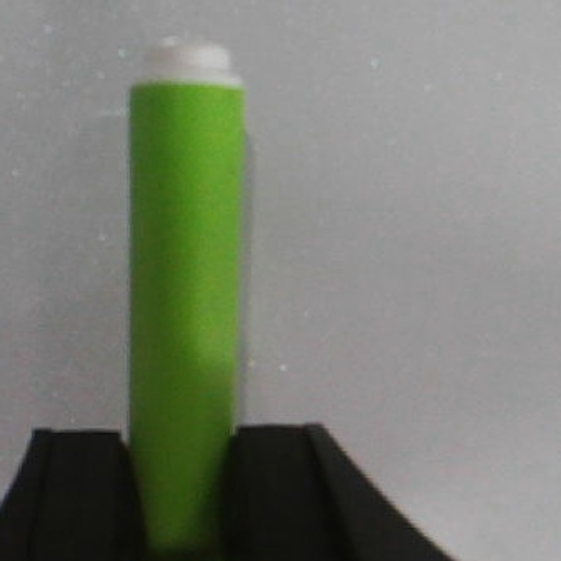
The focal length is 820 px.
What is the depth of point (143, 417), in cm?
10.3
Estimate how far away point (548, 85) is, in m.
0.11
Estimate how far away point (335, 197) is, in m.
0.12
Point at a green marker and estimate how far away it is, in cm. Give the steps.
Location: (188, 104)
Opposite edges: (130, 366), (235, 366)
Size in the image = 235 - 130 = 105 px
Actual size ~ 1.3 cm
Depth = focal length * actual size / size in the image = 820 * 1.3 / 105 = 10.2 cm
